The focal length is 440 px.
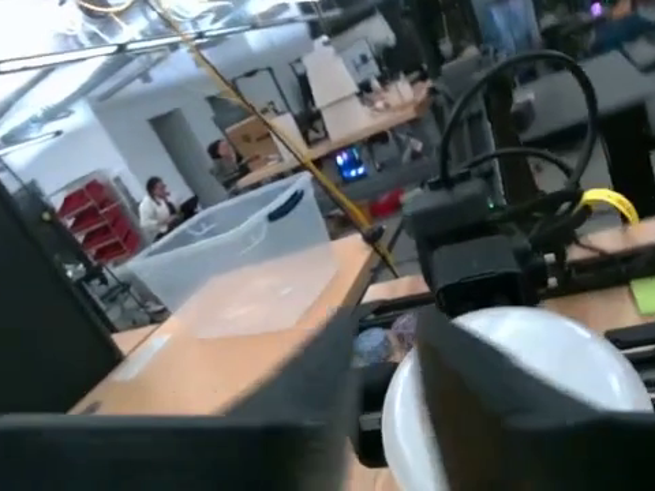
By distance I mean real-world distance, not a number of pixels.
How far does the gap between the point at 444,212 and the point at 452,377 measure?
9.68 inches

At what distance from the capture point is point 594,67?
109.6 centimetres

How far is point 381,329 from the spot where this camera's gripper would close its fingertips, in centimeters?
63.7

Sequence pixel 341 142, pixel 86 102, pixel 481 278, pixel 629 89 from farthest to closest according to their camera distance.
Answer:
1. pixel 86 102
2. pixel 341 142
3. pixel 629 89
4. pixel 481 278

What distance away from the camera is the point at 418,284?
84.1 cm

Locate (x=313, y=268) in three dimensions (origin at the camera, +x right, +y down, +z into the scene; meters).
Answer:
(-0.031, 0.050, 0.993)

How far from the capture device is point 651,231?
0.628 metres

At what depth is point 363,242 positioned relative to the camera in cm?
115.7

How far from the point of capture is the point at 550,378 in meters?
0.157

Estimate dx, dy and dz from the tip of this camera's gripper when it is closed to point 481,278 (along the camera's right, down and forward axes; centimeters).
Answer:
(7.2, -0.1, 14.1)

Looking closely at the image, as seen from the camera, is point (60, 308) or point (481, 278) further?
point (60, 308)

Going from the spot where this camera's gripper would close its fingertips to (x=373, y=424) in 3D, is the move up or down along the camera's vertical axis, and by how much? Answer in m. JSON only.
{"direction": "down", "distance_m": 0.092}

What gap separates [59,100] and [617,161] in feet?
15.715

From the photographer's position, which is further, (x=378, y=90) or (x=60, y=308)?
(x=378, y=90)

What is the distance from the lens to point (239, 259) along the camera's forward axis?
2.939 ft

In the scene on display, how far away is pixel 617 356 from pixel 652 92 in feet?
2.929

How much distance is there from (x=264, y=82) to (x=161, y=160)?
1471 millimetres

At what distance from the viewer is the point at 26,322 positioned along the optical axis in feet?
3.200

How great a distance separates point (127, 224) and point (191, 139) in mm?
1073

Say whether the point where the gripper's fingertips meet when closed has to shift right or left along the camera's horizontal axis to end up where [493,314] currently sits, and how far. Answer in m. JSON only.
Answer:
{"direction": "right", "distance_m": 0.056}

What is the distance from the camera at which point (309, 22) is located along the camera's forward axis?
4392 millimetres

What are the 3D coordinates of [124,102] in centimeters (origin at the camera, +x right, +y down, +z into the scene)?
(-197.4, -139.3, 441.7)

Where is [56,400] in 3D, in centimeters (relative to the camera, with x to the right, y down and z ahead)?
(-62.3, 35.7, 104.1)

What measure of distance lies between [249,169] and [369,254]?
5.198 feet

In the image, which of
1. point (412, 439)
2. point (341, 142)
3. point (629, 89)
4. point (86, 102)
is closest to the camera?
point (412, 439)

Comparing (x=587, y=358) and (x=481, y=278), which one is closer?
(x=587, y=358)

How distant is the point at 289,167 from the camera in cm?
226.1
